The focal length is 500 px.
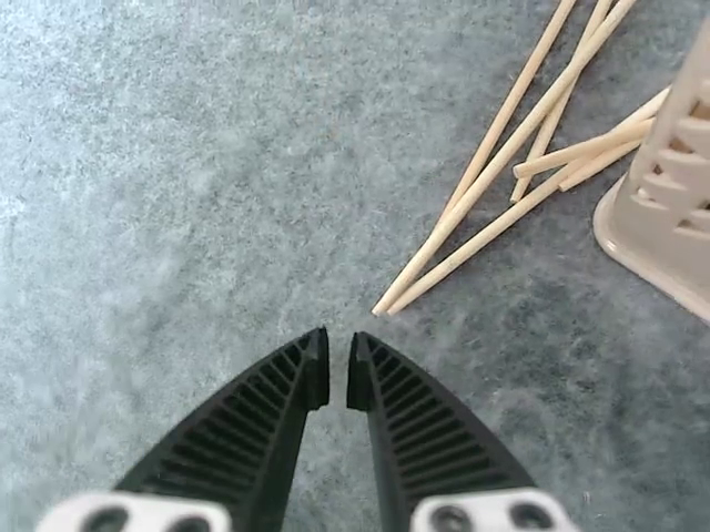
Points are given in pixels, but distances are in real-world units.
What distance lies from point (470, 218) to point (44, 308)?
0.229 meters

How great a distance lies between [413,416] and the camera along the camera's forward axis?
104 mm

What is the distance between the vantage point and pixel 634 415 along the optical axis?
18.6 centimetres

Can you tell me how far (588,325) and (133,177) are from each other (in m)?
0.244

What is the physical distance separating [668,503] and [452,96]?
0.195 m

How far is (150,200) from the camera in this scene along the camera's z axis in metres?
0.274

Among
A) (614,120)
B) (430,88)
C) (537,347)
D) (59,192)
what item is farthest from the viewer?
(59,192)

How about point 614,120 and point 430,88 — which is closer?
point 614,120

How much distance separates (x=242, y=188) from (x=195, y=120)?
57 mm

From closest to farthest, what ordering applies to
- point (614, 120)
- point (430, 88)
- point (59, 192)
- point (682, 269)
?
1. point (682, 269)
2. point (614, 120)
3. point (430, 88)
4. point (59, 192)

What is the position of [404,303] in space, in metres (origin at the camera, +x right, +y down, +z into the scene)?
(0.017, 0.016, 0.218)

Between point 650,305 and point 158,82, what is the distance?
0.286 meters

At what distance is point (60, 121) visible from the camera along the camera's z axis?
310 millimetres

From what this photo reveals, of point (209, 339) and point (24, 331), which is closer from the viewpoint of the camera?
point (209, 339)

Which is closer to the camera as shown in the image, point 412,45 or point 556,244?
point 556,244

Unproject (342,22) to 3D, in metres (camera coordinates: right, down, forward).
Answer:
(-0.014, -0.138, 0.283)

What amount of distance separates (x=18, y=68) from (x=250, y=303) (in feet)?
0.837

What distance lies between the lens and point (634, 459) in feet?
0.597

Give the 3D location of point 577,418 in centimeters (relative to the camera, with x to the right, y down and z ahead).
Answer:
(8.0, 5.7, 19.0)

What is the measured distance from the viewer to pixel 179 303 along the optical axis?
250 millimetres

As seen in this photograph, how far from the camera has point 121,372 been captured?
0.246m

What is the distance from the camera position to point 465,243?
0.222 metres

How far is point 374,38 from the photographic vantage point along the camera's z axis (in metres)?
0.274
